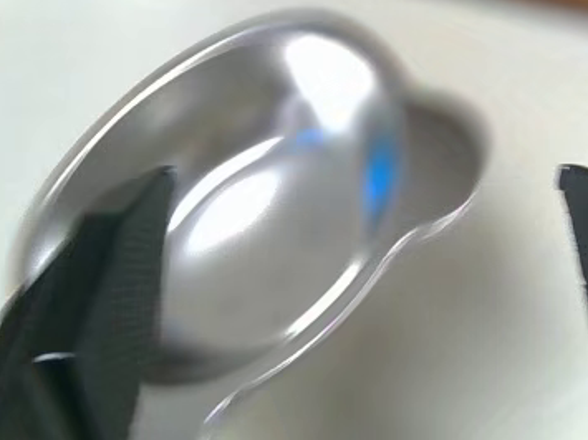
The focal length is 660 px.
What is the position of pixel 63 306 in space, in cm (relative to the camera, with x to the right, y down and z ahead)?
(-2.6, 1.0, 7.5)

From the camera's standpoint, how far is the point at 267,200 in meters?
0.231

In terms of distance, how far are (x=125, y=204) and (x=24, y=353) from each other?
0.028 metres

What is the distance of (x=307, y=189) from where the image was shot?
8.89 inches

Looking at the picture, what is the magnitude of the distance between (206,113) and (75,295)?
16.5 centimetres

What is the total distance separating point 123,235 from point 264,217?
5.62 inches

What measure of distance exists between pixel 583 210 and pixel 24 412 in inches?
3.25

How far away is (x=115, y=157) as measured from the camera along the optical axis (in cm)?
23.2

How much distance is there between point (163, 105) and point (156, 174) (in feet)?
0.425

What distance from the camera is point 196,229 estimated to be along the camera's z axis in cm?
23.9

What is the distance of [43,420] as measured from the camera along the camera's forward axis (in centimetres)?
7.1

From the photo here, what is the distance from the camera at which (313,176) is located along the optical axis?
0.227m

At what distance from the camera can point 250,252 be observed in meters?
0.225

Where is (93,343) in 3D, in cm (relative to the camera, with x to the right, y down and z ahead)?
(-2.2, 1.4, 7.5)

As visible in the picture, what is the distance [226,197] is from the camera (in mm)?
240

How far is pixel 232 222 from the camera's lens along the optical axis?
0.234 meters

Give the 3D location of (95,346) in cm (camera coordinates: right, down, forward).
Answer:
(-2.2, 1.4, 7.5)
